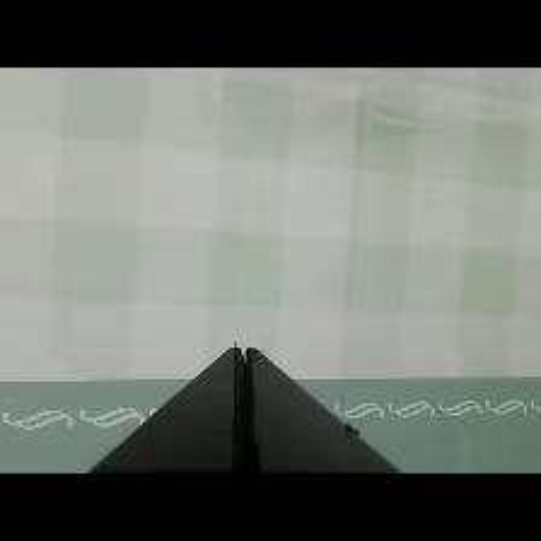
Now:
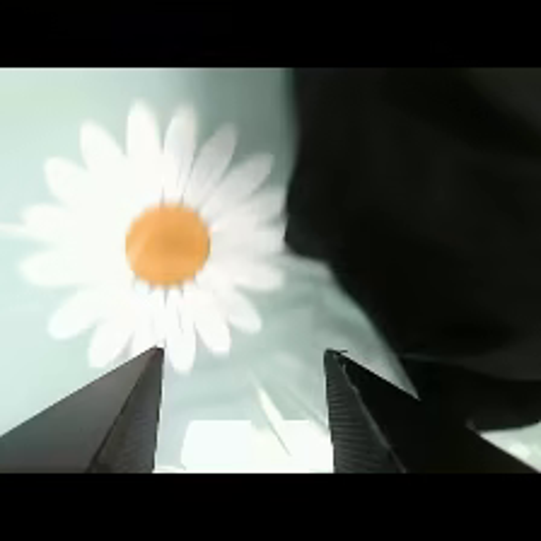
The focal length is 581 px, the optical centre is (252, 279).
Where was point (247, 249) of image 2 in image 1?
out of view
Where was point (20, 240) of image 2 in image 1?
out of view
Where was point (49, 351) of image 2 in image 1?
out of view
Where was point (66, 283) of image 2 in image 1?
out of view
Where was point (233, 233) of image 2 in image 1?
out of view
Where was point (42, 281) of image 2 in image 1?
out of view
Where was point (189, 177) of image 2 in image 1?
out of view
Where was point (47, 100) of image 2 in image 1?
out of view
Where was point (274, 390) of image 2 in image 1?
out of view
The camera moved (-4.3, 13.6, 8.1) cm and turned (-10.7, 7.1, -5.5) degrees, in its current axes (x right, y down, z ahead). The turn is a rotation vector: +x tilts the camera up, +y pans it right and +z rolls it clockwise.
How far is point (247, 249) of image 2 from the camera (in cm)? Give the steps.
In image 1: out of view, so can't triangulate
Estimated depth ≈ 26.5 cm
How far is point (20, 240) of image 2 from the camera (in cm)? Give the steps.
In image 1: out of view, so can't triangulate
Estimated depth ≈ 22.2 cm
